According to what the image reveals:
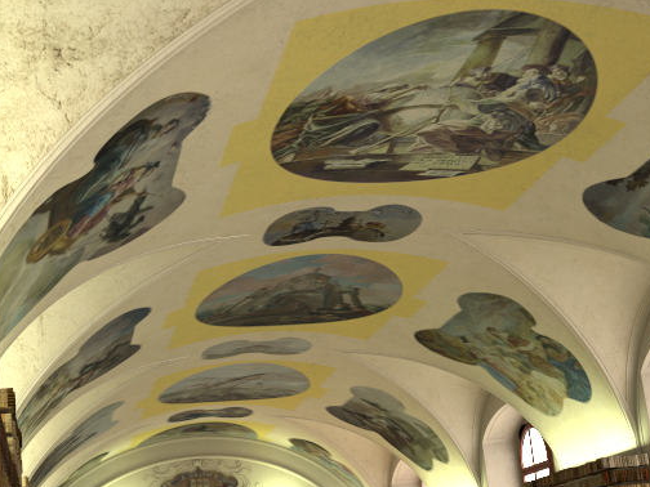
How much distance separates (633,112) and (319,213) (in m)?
5.07

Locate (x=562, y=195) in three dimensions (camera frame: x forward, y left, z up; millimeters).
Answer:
(16025, -3301, 660)

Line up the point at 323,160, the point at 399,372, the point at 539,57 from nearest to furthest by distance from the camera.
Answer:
the point at 539,57
the point at 323,160
the point at 399,372

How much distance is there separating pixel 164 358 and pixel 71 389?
3085 millimetres

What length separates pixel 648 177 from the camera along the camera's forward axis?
14937mm

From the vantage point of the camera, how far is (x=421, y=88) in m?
13.3

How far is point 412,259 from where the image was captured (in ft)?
63.1

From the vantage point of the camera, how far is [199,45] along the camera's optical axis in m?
10.4

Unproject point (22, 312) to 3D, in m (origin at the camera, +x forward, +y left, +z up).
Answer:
(13.33, 3.54, -0.81)

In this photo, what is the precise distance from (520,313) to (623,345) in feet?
6.13

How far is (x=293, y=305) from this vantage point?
71.8ft

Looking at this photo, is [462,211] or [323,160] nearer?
[323,160]

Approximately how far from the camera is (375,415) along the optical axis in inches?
1149

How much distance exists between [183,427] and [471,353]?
533 inches

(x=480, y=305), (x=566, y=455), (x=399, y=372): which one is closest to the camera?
(x=480, y=305)

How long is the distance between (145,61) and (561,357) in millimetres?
12604

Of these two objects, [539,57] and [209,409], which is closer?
[539,57]

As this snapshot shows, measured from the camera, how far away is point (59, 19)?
953cm

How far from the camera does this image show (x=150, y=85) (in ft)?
34.5

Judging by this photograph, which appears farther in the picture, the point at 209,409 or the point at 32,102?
the point at 209,409

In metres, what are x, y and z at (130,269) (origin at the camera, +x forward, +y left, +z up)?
(16.90, 2.87, -0.40)

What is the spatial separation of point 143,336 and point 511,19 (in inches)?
432

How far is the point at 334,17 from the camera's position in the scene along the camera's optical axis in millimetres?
11162
